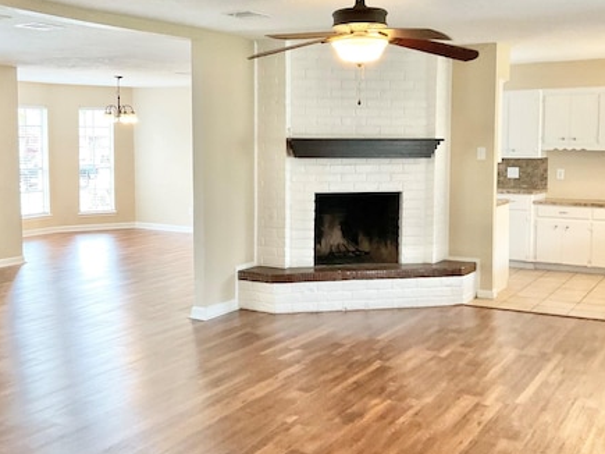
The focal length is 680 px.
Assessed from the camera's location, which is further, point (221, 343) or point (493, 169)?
point (493, 169)

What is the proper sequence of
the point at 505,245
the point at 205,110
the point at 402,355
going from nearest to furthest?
the point at 402,355 → the point at 205,110 → the point at 505,245

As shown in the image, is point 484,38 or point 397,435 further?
point 484,38

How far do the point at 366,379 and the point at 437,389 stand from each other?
46cm

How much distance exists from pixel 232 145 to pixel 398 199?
1740 millimetres

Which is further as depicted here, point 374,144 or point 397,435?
point 374,144

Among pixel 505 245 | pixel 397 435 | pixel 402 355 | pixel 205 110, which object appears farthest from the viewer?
pixel 505 245

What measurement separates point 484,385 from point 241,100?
3.35 metres

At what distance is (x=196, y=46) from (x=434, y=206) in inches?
109

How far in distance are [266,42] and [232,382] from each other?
3323mm

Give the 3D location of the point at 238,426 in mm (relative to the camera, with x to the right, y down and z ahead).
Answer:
(-350, 1082, 3755)

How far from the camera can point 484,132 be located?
6714 millimetres

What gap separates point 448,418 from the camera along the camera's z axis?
391 centimetres

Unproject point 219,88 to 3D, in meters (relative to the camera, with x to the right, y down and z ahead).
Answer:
(-0.75, -1.25, 6.06)

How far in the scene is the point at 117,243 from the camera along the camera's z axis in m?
10.7

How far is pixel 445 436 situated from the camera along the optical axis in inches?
144

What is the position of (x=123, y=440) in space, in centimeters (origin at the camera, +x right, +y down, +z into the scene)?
(-93, 110, 355)

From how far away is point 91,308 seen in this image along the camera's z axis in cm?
649

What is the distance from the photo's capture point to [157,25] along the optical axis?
5389mm

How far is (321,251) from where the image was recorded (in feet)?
22.7

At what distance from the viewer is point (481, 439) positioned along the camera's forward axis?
363 centimetres

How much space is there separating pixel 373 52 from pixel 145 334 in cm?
313

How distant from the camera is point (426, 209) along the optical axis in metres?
6.75
